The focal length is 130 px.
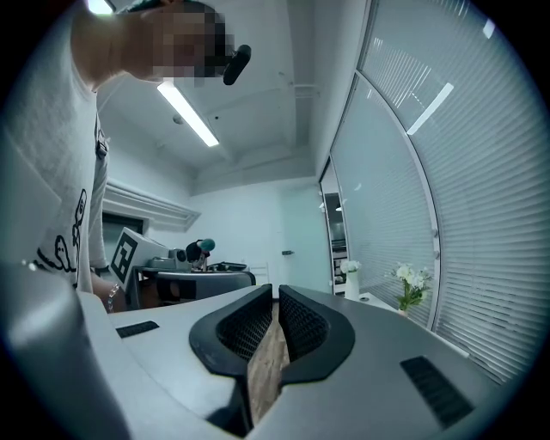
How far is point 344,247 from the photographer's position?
2396 millimetres

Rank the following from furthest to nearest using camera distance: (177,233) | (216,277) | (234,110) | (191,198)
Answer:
(191,198)
(177,233)
(234,110)
(216,277)

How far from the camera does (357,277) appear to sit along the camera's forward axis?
70.9 centimetres

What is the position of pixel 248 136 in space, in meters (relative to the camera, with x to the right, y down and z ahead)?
(-0.577, -1.844, 2.514)

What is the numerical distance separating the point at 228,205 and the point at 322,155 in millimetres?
2157

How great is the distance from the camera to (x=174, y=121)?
130.1 centimetres

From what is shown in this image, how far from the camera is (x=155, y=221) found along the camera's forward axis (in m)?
2.061

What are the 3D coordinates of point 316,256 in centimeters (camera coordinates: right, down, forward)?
(78.5, 68.1, 235.6)

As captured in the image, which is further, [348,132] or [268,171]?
[268,171]

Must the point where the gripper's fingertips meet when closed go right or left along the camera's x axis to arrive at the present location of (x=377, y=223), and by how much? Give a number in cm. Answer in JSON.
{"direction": "right", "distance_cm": 77.1}

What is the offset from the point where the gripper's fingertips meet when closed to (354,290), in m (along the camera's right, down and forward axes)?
(0.507, 0.391, 0.581)

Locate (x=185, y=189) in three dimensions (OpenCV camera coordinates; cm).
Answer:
(-225.4, -78.2, 283.0)

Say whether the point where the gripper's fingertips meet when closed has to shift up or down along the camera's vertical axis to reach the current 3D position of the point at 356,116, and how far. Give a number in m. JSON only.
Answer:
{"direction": "up", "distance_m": 0.940}

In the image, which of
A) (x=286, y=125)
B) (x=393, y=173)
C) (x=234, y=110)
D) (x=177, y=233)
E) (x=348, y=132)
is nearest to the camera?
(x=393, y=173)

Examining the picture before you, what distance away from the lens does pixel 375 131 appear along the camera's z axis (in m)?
0.651

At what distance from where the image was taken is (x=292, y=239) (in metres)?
2.473

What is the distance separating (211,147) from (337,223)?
3.196 metres

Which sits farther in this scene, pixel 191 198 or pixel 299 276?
pixel 191 198

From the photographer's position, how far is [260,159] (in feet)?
9.469

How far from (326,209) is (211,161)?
300.9 cm

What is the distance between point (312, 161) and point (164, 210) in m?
3.376

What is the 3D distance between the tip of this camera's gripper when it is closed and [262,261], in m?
2.519

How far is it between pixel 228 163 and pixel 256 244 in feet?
6.986

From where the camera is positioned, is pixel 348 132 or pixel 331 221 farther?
pixel 331 221

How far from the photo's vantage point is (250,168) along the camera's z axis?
2888 millimetres

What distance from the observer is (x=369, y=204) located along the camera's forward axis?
922mm

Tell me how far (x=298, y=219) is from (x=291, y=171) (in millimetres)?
1073
